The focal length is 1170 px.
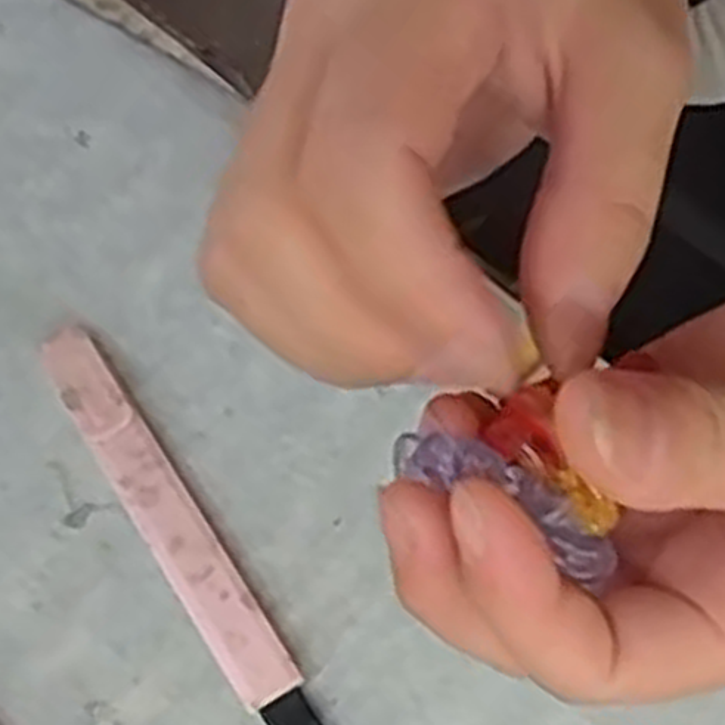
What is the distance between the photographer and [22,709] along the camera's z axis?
0.28 meters

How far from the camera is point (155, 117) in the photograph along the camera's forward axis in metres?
0.34

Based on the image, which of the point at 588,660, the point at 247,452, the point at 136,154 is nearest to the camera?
the point at 588,660

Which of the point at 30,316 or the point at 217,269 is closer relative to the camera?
the point at 217,269

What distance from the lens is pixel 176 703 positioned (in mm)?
282

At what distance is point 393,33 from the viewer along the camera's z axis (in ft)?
0.54

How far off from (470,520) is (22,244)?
0.21m

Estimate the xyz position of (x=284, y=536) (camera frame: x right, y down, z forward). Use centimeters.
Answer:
(-2.0, 4.5, 29.6)

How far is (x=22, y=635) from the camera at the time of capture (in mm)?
291

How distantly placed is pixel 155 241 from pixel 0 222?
44mm

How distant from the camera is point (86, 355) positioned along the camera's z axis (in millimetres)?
308

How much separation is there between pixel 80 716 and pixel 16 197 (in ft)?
0.48

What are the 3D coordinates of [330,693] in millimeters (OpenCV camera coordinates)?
(-8, 81, 280)

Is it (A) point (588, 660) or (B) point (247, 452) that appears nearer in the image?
(A) point (588, 660)

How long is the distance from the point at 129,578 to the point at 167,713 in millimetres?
36

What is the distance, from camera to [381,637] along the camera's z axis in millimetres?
283

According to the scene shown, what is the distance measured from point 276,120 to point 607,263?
5.4cm

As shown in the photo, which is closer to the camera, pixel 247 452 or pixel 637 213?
pixel 637 213

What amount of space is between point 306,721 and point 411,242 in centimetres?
15.3

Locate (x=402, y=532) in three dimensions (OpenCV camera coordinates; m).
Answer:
(0.006, 0.025, 0.172)

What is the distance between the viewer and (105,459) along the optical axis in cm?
29.7

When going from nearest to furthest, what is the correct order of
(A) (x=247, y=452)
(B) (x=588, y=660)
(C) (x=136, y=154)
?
(B) (x=588, y=660), (A) (x=247, y=452), (C) (x=136, y=154)

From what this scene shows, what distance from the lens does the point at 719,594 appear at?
0.18 metres
